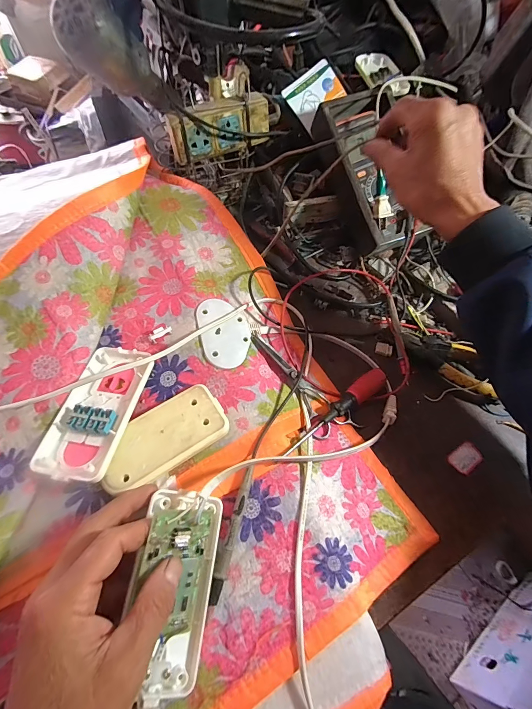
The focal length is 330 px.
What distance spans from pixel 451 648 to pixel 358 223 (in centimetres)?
113.0

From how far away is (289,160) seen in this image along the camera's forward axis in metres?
0.521

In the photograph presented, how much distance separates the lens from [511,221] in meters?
0.262

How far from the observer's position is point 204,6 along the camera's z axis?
361 millimetres

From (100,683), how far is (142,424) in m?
0.167

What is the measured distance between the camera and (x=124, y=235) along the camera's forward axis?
36.7 centimetres

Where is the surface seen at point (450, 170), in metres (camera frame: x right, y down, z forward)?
(0.156, -0.156, 0.278)

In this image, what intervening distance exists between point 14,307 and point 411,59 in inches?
28.75

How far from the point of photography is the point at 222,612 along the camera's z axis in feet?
0.829

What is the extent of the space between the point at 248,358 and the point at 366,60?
598 millimetres

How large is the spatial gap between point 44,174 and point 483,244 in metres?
0.598

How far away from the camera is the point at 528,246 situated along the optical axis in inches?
10.05

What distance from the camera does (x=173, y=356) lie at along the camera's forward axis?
337 mm

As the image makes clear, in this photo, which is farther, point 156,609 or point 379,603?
point 379,603

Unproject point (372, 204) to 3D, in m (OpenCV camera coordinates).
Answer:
(0.141, -0.199, 0.435)

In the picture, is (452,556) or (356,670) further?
(452,556)

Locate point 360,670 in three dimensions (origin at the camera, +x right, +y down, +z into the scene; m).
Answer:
(0.071, 0.237, 0.243)

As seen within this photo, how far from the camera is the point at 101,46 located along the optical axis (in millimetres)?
304

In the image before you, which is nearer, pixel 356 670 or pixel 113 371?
pixel 356 670

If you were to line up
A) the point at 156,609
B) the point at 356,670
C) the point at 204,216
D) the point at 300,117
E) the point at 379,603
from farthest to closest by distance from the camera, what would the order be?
the point at 300,117
the point at 204,216
the point at 379,603
the point at 356,670
the point at 156,609

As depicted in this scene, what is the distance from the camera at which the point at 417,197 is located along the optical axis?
11.76 inches

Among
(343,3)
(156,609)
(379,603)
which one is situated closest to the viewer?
(156,609)

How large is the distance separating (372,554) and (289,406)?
15.1 cm
